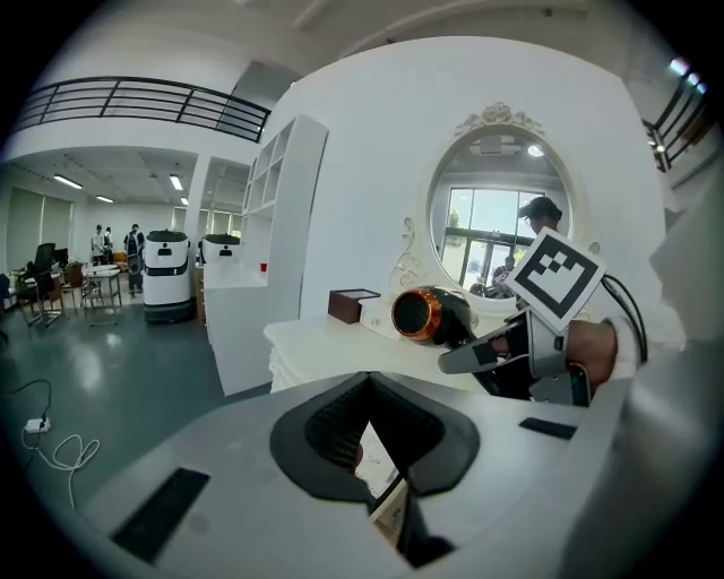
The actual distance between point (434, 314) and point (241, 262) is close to 190.7 cm.
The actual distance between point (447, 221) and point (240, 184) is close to 414.3 cm.
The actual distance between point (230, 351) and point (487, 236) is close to 137.8 cm.
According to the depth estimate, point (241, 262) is 150.3 cm from the camera.
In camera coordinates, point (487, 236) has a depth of 45.5 cm.
